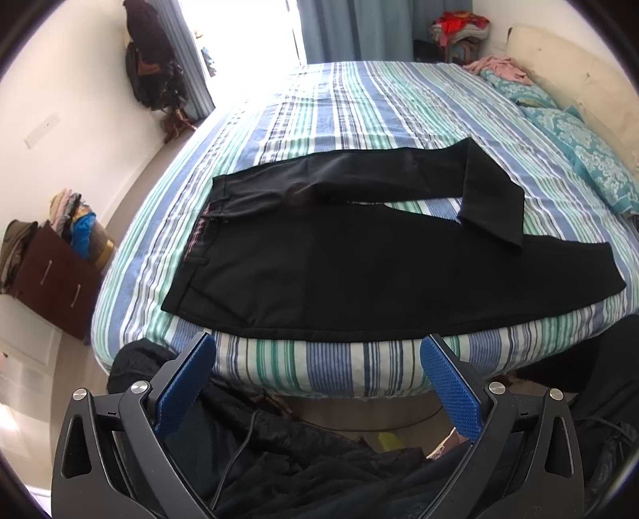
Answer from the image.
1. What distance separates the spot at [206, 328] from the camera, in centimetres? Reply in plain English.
Around 31.5 cm.
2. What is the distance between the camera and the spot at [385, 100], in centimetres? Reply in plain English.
Maybe 74.5 cm.
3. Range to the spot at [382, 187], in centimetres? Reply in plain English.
Approximately 41.3 cm.
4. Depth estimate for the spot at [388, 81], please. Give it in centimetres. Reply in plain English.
The depth is 91.6 cm.
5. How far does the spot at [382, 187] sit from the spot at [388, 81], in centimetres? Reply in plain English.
They're about 93.6 cm apart.
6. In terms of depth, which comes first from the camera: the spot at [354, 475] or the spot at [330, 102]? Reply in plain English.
The spot at [354, 475], I think.
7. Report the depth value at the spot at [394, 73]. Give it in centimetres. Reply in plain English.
101.2 cm, roughly.
